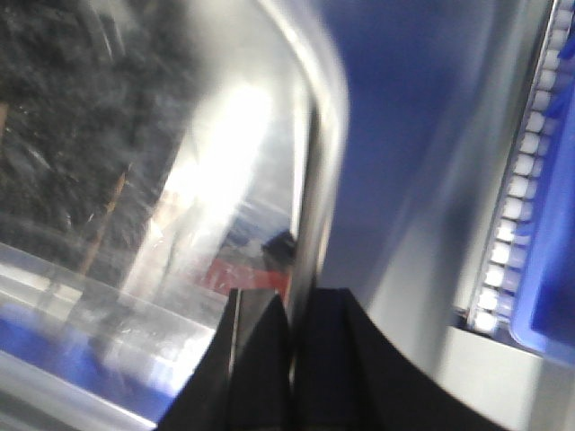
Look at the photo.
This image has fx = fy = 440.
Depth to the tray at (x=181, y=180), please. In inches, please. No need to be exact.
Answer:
Around 10 in
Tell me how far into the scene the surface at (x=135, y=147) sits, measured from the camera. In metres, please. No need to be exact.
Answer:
Around 0.25 m
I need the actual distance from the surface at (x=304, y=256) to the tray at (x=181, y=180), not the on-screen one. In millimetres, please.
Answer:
Around 144 mm
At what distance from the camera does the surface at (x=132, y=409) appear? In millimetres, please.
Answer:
Around 276 mm
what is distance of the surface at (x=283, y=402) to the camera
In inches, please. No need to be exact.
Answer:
Around 3 in
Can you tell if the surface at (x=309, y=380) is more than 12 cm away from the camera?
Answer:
No
